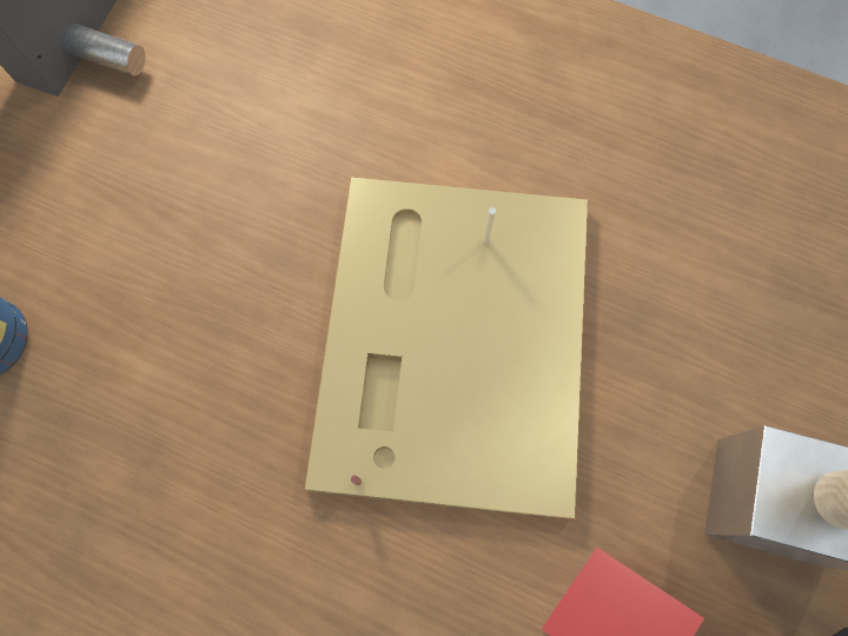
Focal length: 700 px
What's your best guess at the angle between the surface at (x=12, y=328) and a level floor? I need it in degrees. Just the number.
90
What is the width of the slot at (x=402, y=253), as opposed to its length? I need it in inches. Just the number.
0.8
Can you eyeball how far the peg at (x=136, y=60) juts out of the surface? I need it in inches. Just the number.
2.0
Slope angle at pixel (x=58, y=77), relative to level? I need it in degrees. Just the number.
90
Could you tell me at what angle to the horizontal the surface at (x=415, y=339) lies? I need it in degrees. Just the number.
0
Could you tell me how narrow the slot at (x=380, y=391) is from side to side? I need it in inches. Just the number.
0.8
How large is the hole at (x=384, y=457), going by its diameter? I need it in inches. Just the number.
0.5
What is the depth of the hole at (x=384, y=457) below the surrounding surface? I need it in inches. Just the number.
0.3
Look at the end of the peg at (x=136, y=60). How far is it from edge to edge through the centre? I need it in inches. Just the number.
0.8
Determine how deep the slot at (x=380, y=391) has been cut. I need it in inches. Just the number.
0.5
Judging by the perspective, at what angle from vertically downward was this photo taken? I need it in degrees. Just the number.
17
